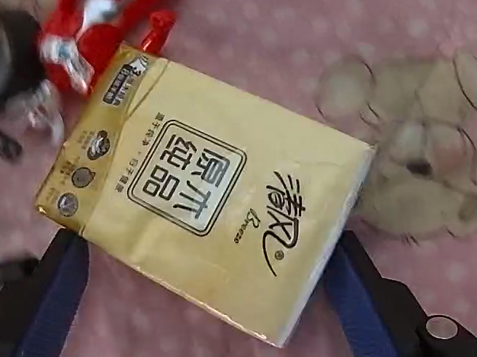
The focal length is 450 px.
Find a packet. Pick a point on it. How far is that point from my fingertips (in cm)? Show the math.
Where the fingertips would meet: at (204, 243), depth ≈ 12.9 cm
Packet: at (225, 194), depth ≈ 10.5 cm
Forward = object depth − fingertip depth = 10.5 − 12.9 = -2.4 cm
Right of the fingertips ≈ 0.5 cm
Down from the fingertips ≈ -1.9 cm
Distance = √(forward² + right² + down²) = √((-2.4)² + 0.5² + (-1.9)²) = 3.1 cm
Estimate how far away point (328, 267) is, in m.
0.108
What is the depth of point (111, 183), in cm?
11.1
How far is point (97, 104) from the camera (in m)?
0.119
